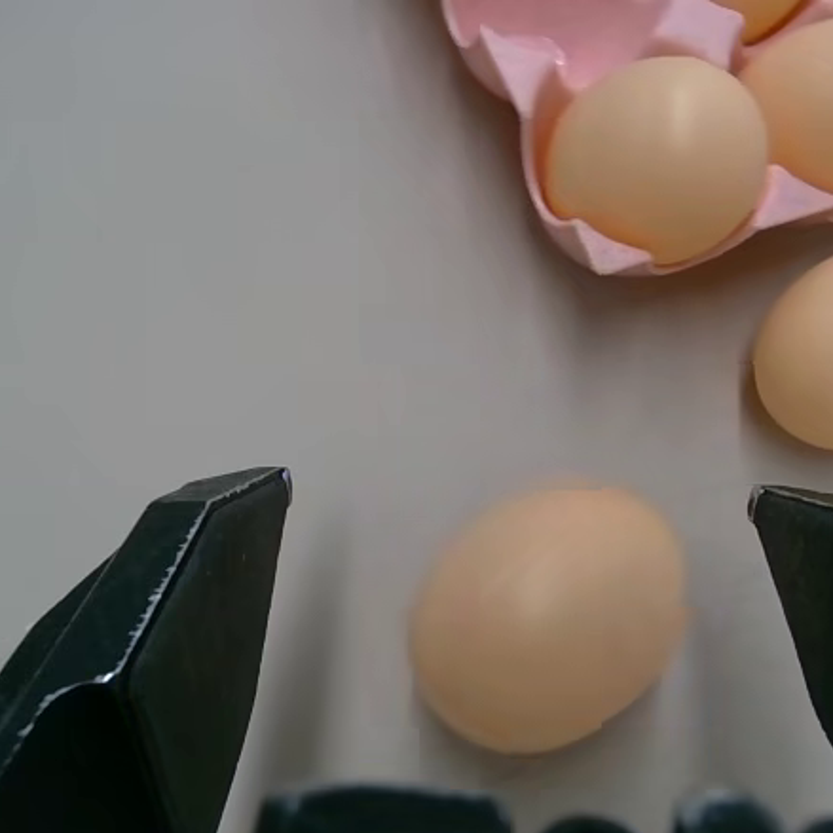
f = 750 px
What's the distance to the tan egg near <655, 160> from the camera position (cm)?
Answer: 13.4 cm
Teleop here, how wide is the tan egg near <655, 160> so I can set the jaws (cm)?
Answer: 4.0 cm
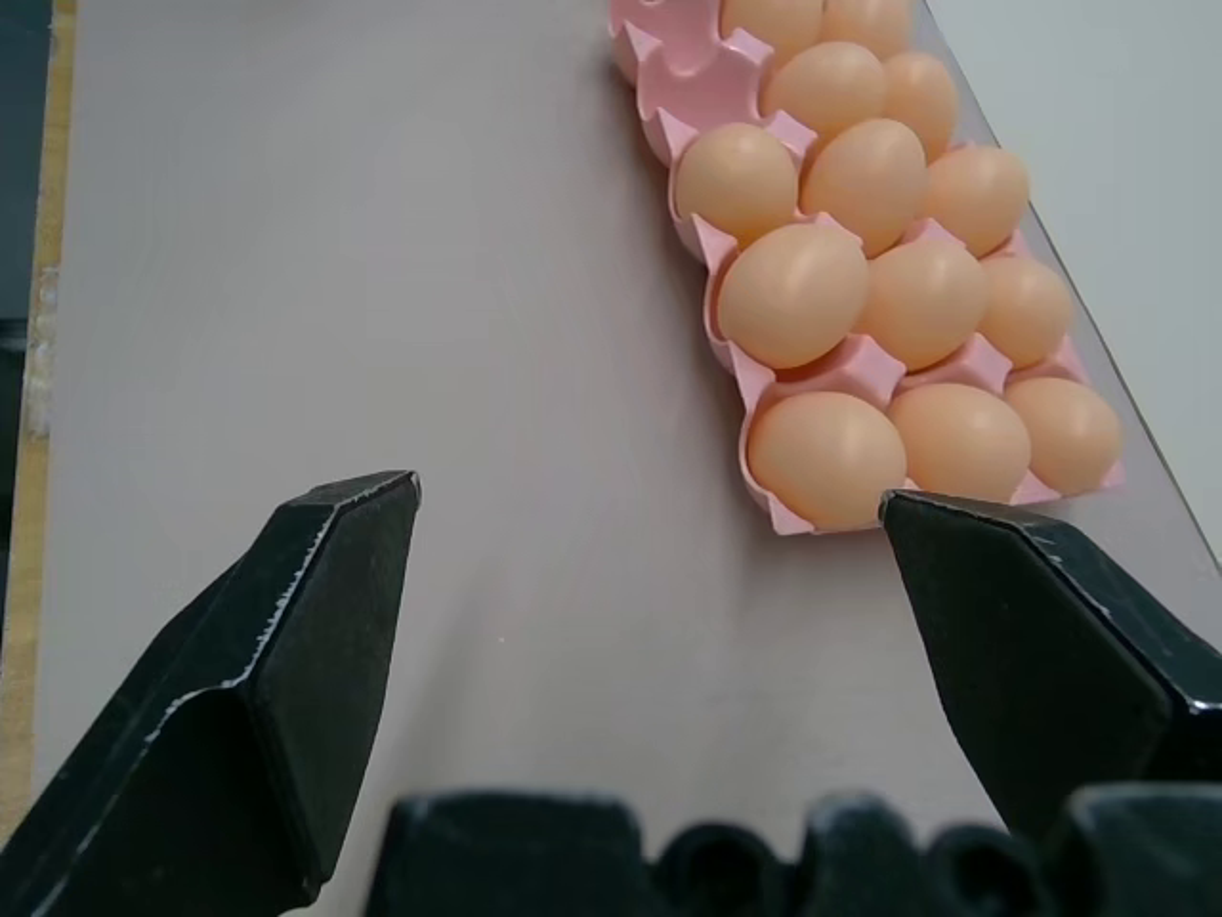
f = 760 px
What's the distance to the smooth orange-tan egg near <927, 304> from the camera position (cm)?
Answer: 23.1 cm
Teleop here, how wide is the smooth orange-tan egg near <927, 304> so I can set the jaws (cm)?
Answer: 3.7 cm
